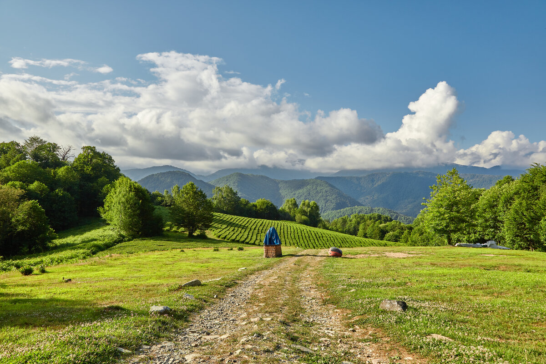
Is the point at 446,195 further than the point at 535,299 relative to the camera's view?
Yes

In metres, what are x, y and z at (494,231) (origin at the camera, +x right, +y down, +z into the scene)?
(60.91, 13.71, 64.00)

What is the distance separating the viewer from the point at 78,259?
39125 millimetres

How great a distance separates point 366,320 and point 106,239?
67.3m

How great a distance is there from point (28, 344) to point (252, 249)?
164 ft

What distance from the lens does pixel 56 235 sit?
59031mm

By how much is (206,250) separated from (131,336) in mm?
47368

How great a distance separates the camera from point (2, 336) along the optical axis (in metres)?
8.45

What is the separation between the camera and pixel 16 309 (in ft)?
40.2

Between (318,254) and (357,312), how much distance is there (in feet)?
109

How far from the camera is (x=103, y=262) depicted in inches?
1403

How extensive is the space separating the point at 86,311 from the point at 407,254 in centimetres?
4497

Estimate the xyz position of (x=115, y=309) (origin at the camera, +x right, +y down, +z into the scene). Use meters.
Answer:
(-8.43, 6.84, 12.47)

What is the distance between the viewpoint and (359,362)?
7.82m

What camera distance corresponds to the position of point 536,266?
23.3 metres

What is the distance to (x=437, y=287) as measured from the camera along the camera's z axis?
16.6 metres

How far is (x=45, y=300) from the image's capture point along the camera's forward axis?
570 inches

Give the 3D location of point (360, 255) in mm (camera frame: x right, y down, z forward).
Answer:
(16238, 13694, 43344)

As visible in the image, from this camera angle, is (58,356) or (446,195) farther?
(446,195)

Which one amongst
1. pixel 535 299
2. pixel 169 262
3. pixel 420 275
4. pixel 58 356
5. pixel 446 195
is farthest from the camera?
pixel 446 195

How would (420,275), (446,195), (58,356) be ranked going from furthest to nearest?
(446,195) → (420,275) → (58,356)

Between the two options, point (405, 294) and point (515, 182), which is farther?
point (515, 182)

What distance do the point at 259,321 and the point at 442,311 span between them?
921 centimetres
